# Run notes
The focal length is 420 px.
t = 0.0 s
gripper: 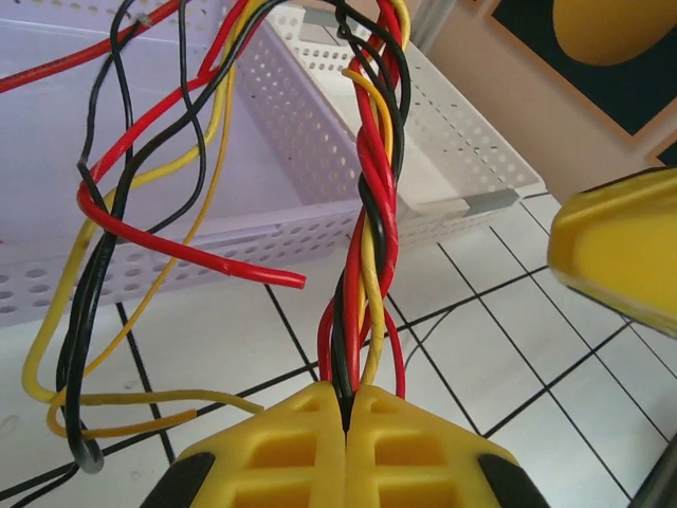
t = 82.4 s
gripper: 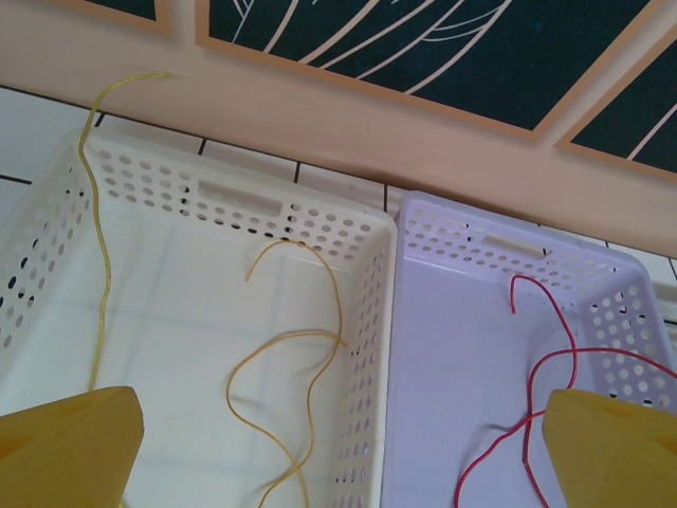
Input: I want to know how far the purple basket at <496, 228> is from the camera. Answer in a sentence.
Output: The purple basket at <496, 228> lies at roughly 374 mm from the camera.
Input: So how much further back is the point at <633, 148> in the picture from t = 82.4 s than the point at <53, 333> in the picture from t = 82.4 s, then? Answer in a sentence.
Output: The difference in camera distance, the point at <633, 148> in the picture from t = 82.4 s minus the point at <53, 333> in the picture from t = 82.4 s, is 109 mm.
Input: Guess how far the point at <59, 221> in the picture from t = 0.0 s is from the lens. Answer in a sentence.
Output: The point at <59, 221> in the picture from t = 0.0 s appears at a camera distance of 276 mm.
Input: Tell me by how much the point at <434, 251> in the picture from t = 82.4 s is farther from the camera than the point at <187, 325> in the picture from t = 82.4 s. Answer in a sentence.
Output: Subtracting the depth of the point at <187, 325> in the picture from t = 82.4 s from that of the point at <434, 251> in the picture from t = 82.4 s gives 78 mm.
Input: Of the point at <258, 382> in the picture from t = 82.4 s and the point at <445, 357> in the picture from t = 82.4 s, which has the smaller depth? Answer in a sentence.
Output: Of the point at <445, 357> in the picture from t = 82.4 s and the point at <258, 382> in the picture from t = 82.4 s, the one nearer the lens is the point at <258, 382> in the picture from t = 82.4 s.
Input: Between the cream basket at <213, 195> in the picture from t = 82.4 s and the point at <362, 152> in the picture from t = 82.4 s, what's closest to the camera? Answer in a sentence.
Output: Of the cream basket at <213, 195> in the picture from t = 82.4 s and the point at <362, 152> in the picture from t = 82.4 s, the shallower in depth is the cream basket at <213, 195> in the picture from t = 82.4 s.
